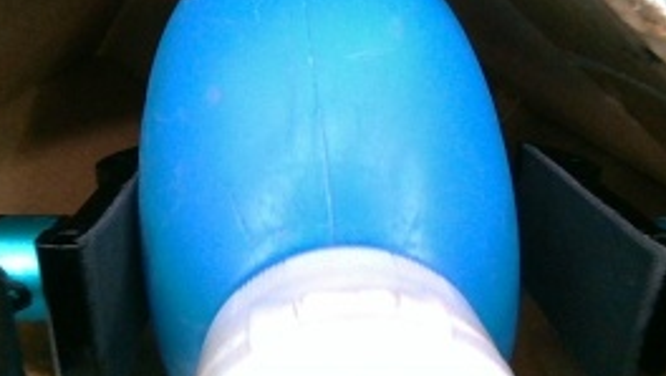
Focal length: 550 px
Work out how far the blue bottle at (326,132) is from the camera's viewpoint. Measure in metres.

Roughly 0.070 metres

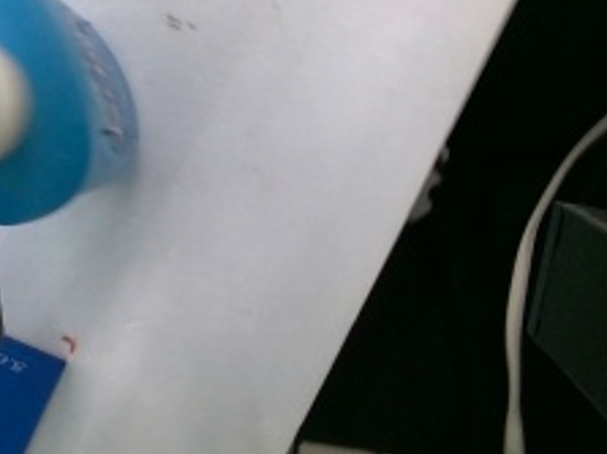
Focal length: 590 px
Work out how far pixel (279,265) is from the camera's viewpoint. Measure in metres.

Roughly 0.340 metres

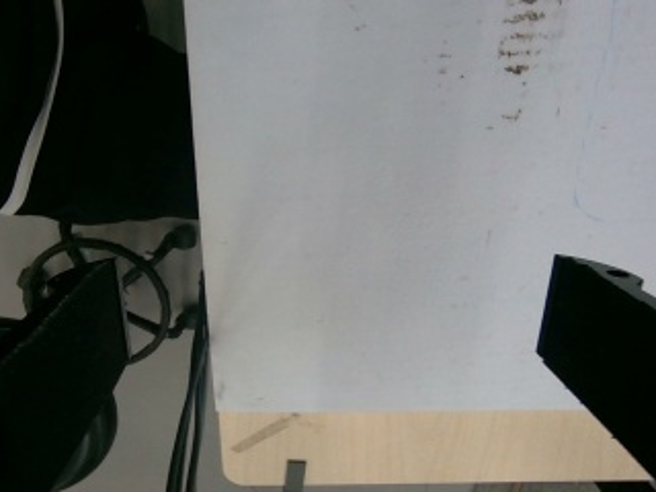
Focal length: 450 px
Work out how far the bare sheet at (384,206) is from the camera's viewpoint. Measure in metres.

Roughly 0.366 metres

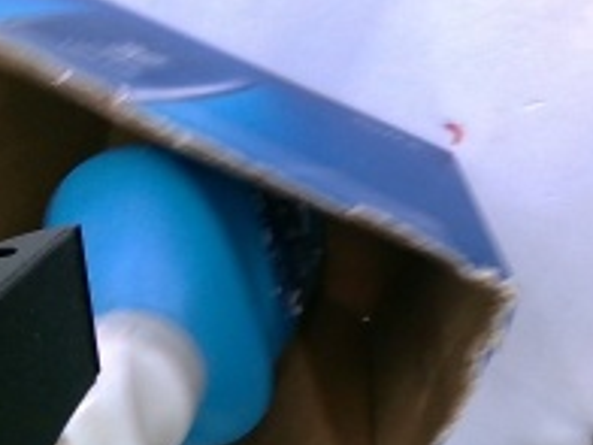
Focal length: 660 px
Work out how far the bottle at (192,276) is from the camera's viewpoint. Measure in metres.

Roughly 0.161 metres

